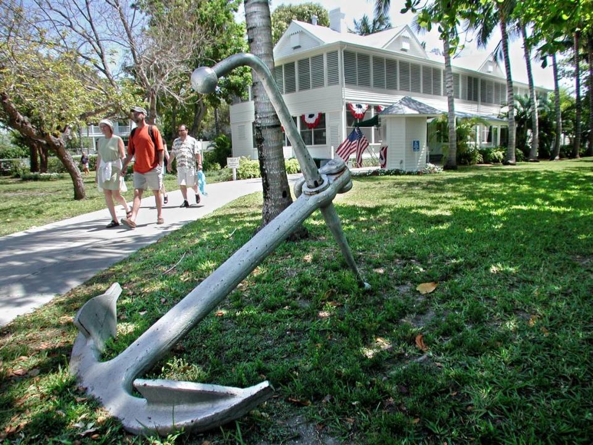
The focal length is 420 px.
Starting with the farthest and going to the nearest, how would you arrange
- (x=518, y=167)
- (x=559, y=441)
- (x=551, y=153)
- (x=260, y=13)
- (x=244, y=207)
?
(x=551, y=153) > (x=518, y=167) > (x=244, y=207) > (x=260, y=13) > (x=559, y=441)

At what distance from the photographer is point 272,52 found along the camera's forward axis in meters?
4.95

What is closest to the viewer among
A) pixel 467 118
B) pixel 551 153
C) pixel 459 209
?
pixel 459 209

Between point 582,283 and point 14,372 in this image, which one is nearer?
point 14,372

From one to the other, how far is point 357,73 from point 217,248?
724 inches

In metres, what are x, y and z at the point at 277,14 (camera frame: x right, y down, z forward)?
(-1.75, -19.31, 39.22)

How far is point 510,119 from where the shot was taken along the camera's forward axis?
1967cm

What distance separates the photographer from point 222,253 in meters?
4.80

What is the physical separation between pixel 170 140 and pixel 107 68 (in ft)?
63.9

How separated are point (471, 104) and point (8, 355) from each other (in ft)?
101

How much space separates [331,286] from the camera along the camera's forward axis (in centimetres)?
362

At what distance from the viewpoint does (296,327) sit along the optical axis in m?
2.96

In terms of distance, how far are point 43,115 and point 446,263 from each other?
9079 millimetres

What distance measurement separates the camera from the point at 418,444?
1.84 metres

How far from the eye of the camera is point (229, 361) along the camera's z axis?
256 centimetres

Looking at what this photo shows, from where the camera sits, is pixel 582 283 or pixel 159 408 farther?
pixel 582 283

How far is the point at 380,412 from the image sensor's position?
2.04 meters

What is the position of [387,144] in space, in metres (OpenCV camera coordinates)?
(3.53, -3.03, 16.36)

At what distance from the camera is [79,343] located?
2.41m

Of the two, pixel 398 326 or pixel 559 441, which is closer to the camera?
pixel 559 441

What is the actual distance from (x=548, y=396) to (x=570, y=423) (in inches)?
8.2

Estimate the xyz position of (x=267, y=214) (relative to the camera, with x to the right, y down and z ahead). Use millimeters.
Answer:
(-355, -93, 5109)

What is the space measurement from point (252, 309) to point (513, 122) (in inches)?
802
